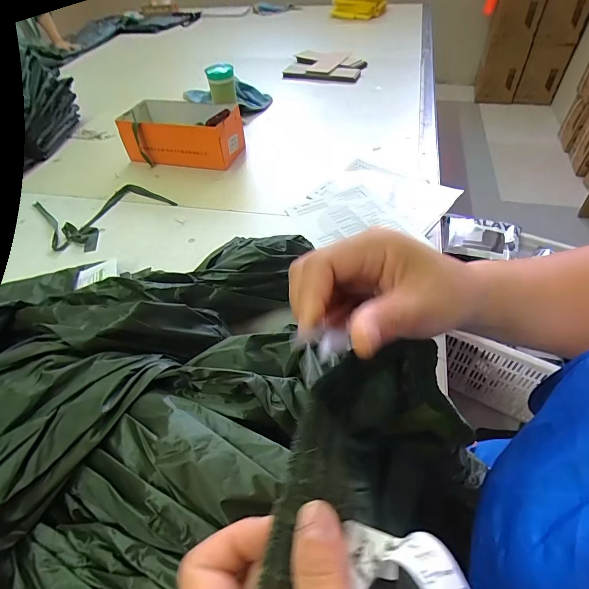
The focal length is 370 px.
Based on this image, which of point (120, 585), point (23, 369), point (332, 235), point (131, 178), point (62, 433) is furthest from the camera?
point (131, 178)

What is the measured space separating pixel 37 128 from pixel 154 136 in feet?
1.345

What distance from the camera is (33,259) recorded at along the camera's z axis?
767 mm

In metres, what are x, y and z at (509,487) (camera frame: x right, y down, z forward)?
(0.104, 0.094, 0.177)

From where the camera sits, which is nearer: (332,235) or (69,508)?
(69,508)

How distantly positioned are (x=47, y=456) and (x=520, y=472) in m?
0.382

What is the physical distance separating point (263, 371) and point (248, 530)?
25.7 cm

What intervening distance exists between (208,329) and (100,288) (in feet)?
0.577

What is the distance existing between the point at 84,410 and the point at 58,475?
5.9 cm

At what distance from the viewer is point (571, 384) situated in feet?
0.610

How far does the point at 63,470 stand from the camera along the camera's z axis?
0.342 m

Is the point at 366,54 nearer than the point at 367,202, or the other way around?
the point at 367,202

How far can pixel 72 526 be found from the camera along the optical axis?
1.130 feet

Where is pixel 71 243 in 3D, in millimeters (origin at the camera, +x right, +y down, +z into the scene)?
(-479, -110, 784)

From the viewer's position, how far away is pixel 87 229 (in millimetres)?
815

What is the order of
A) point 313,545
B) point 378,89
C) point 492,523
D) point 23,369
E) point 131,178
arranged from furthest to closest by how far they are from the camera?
point 378,89
point 131,178
point 23,369
point 492,523
point 313,545

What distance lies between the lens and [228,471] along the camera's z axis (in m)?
0.310

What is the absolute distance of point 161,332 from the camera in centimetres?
43.5

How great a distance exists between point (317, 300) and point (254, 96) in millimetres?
1219

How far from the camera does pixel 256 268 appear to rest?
552 millimetres

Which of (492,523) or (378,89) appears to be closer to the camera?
(492,523)

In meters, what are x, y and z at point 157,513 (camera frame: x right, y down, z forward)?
(-0.117, 0.187, 0.312)

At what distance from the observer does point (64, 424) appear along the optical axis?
35.3 cm
